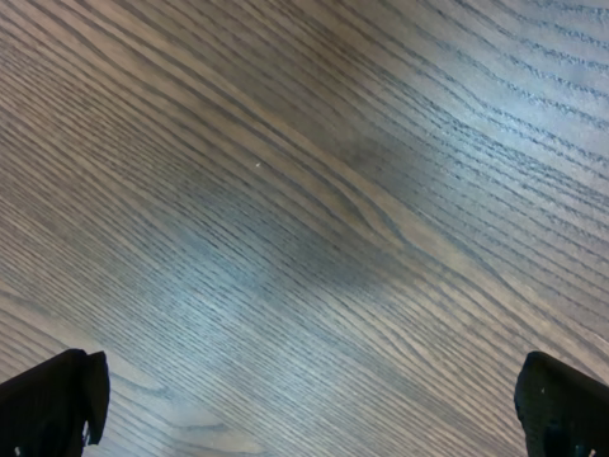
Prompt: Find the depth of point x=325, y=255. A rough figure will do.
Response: 0.20 meters

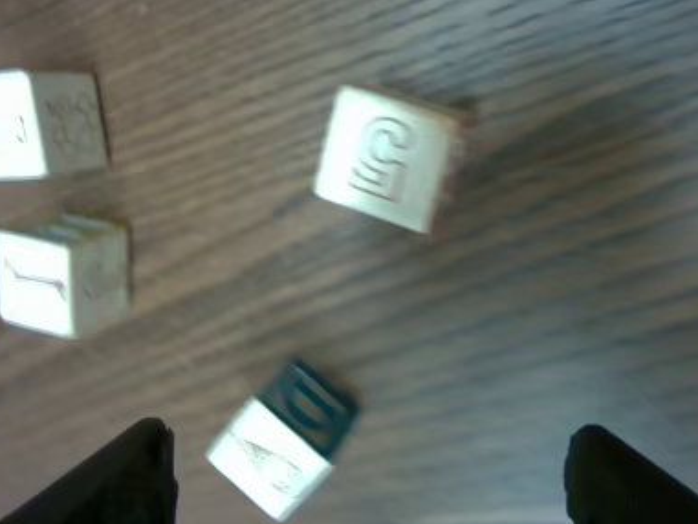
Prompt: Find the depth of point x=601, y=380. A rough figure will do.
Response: 0.17 meters

